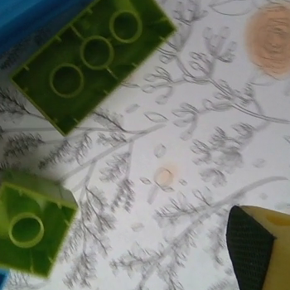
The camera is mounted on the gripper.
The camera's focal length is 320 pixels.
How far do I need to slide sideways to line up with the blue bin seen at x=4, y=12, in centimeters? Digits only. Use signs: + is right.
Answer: -2.8
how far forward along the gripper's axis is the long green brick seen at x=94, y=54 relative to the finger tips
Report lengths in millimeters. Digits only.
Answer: 58
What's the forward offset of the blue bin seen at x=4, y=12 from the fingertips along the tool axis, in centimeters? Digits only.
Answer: 1.7
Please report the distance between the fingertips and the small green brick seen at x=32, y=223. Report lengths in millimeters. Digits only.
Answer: 48
